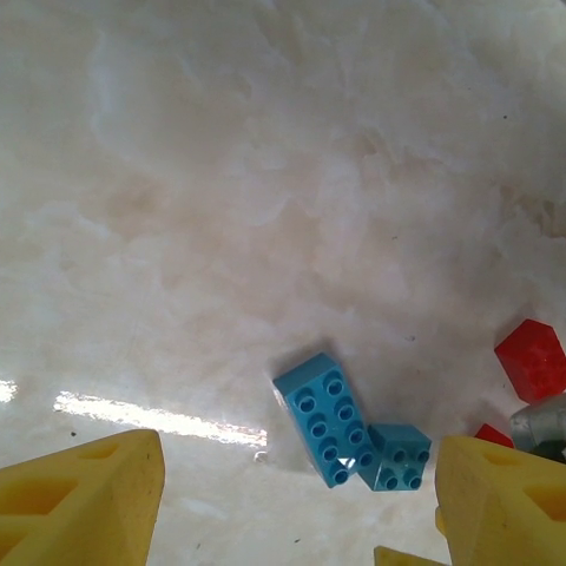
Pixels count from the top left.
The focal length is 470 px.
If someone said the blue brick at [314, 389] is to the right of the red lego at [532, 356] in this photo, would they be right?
No.
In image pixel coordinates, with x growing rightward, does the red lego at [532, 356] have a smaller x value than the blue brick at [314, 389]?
No.
